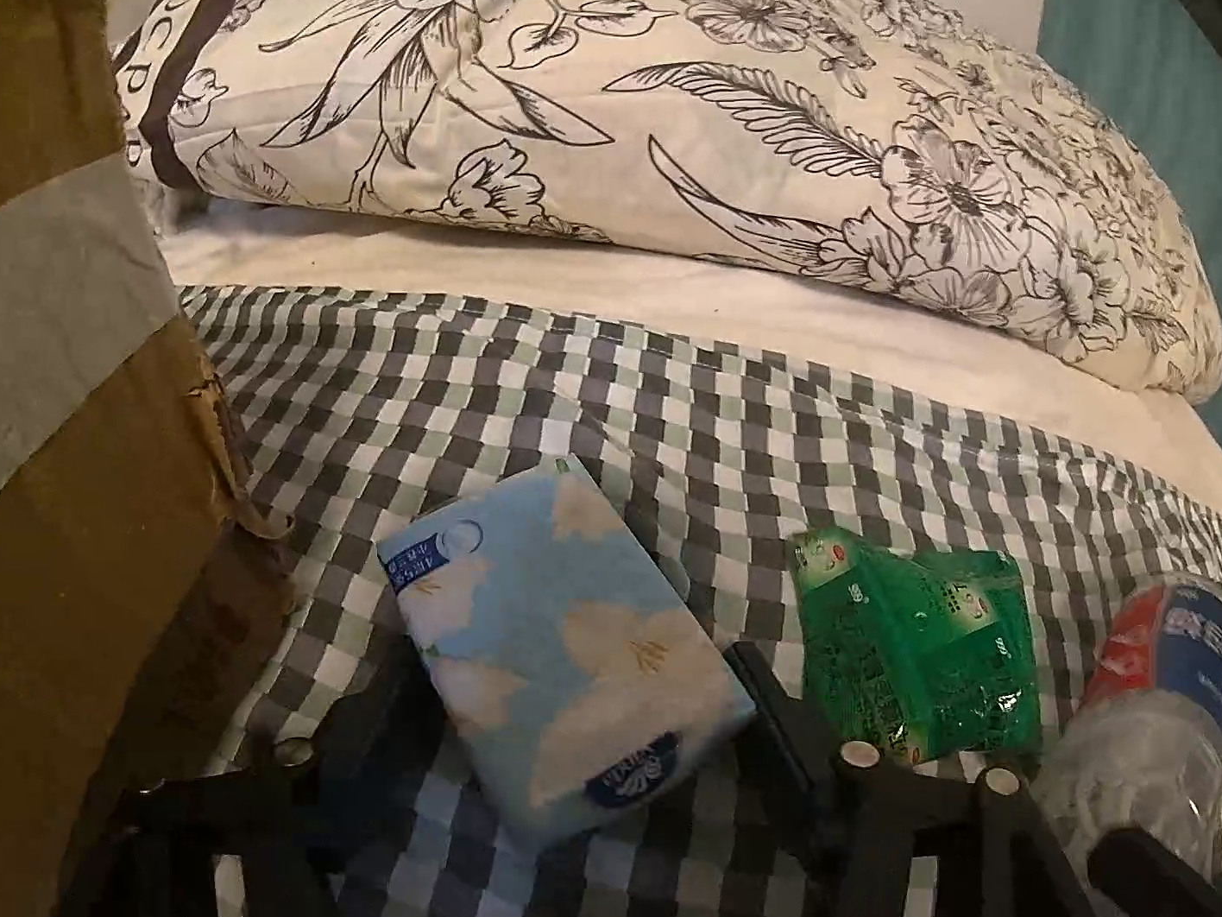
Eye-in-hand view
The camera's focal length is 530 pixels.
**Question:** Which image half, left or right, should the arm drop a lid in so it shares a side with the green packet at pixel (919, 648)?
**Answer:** right

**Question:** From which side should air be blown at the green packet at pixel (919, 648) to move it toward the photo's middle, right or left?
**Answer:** right

